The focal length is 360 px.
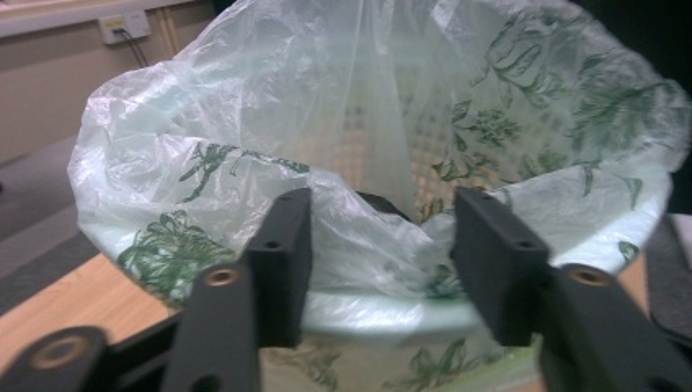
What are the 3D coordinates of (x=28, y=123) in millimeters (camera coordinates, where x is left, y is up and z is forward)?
(1050, 241, 1160)

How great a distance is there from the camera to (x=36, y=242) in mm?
1291

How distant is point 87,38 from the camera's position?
3.918ft

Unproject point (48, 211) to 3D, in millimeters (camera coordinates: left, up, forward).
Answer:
(1213, -61, 1427)

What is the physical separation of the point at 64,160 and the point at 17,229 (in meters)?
0.494

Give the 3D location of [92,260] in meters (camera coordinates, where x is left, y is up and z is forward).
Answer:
(0.326, -0.082, 0.450)

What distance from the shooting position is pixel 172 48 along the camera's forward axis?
1.429 meters

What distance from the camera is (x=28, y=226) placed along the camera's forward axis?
1.359 meters

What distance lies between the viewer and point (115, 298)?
40.5 cm

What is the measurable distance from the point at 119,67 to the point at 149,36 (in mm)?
162

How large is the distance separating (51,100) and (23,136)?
0.480 ft

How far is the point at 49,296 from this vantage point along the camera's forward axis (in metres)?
0.407

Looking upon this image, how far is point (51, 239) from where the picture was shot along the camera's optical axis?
4.286 feet

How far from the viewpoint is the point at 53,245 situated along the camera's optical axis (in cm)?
127.7

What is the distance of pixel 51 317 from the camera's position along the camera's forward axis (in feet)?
1.263

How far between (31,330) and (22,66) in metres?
1.130
